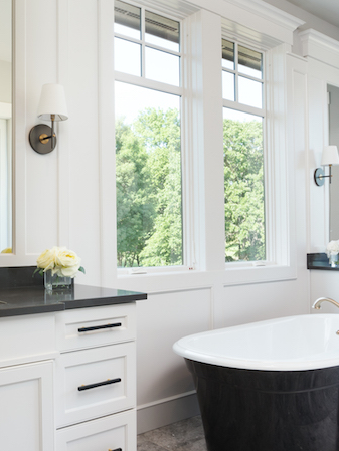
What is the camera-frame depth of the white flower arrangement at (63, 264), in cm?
220.1
